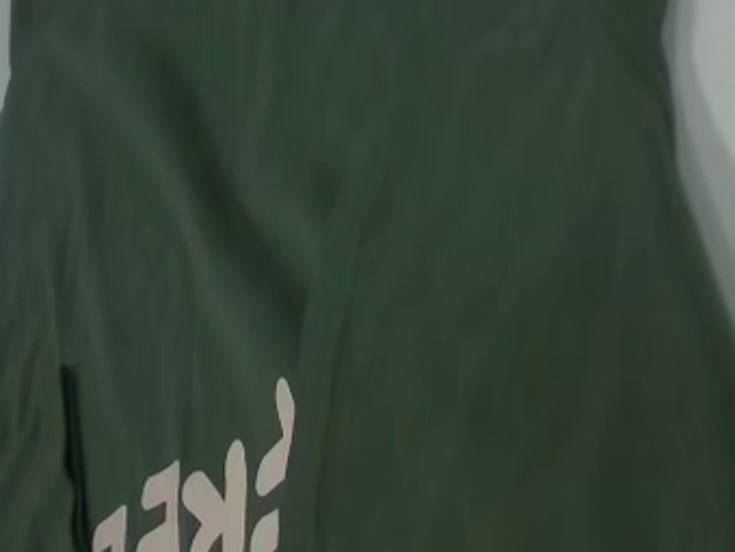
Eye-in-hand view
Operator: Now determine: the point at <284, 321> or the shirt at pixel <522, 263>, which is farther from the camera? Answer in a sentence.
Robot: Seen from the camera, of the point at <284, 321> and the shirt at pixel <522, 263> the further one is the point at <284, 321>.
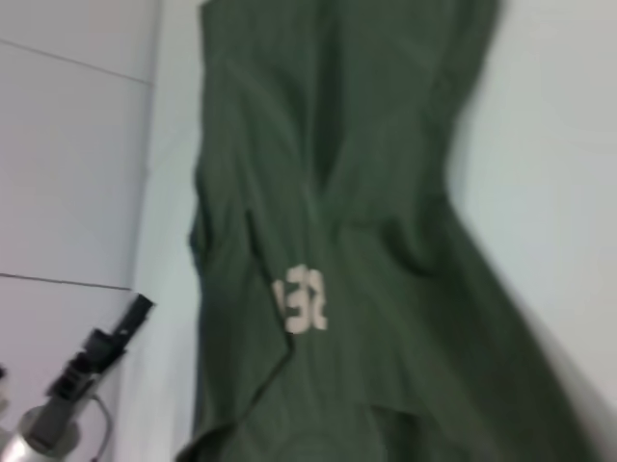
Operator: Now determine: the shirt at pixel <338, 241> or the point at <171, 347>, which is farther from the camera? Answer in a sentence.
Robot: Seen from the camera, of the shirt at pixel <338, 241> and the point at <171, 347> the further one is the point at <171, 347>.
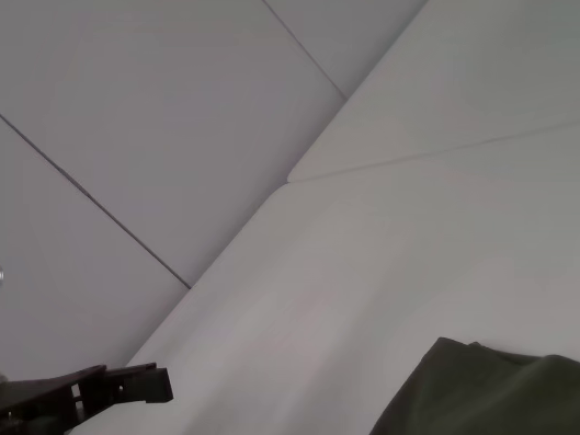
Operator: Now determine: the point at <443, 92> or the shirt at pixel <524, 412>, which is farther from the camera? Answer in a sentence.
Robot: Seen from the camera, of the point at <443, 92> and the shirt at pixel <524, 412> the further one is the point at <443, 92>.
